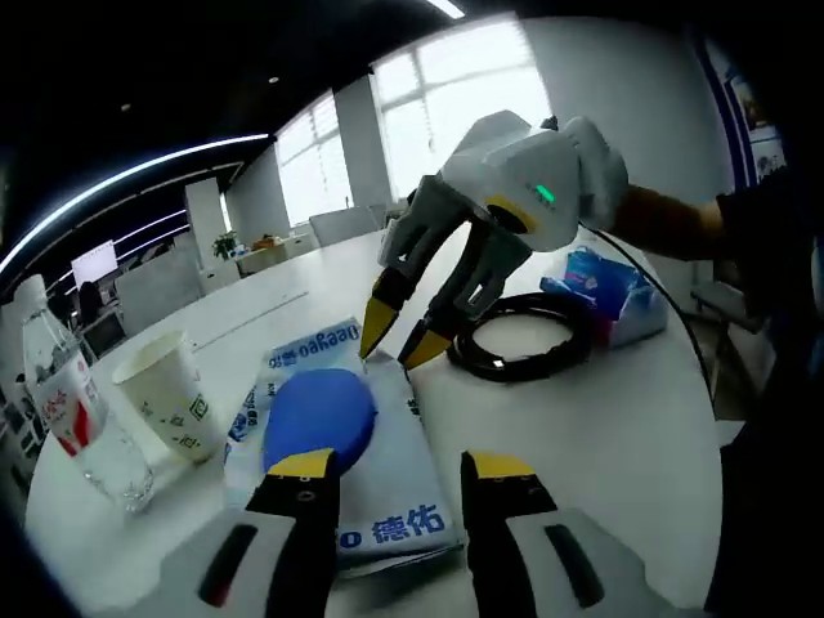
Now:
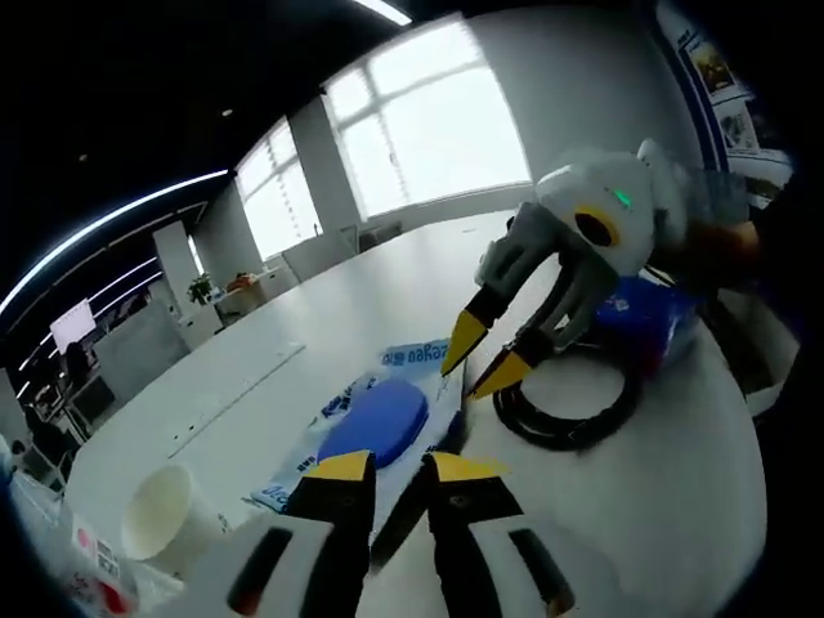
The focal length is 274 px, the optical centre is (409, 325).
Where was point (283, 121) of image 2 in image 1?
[329, 95]
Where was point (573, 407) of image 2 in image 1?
[518, 349]
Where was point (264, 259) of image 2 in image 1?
[292, 224]
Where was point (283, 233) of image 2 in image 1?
[315, 202]
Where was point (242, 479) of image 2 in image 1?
[227, 377]
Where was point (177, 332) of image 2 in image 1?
[199, 282]
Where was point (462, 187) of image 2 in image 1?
hidden
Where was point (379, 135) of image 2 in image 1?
[421, 120]
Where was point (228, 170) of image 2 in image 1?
[268, 135]
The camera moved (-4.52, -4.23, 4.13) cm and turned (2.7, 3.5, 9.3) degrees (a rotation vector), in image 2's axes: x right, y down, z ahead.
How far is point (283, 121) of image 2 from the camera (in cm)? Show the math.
Same point in image 1: (329, 95)
Lens distortion: too large to triangulate
Estimated depth ≈ 254.4 cm
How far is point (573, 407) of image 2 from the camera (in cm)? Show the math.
Same point in image 1: (518, 349)
Lens distortion: too large to triangulate
Estimated depth ≈ 17.0 cm
